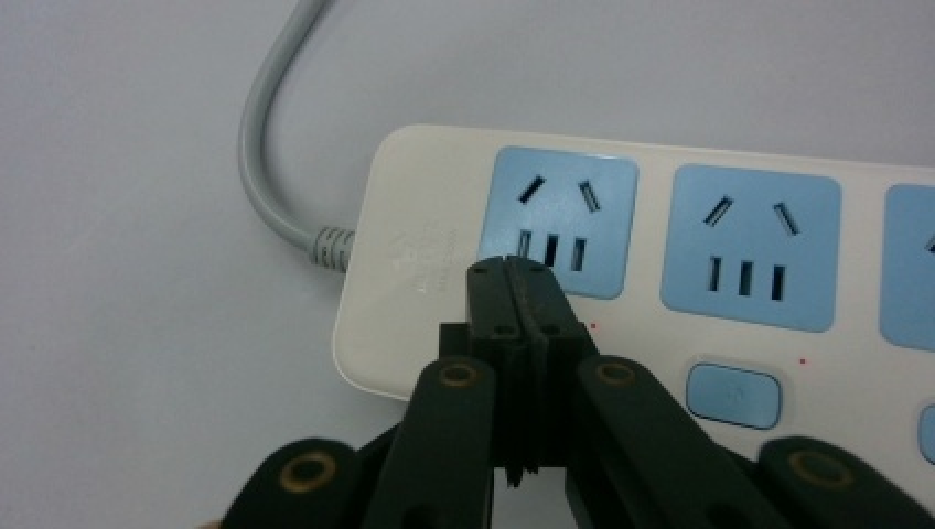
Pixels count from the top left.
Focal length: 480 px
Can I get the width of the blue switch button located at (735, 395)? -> 1.1 cm
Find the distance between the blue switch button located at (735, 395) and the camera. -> 10.0 cm
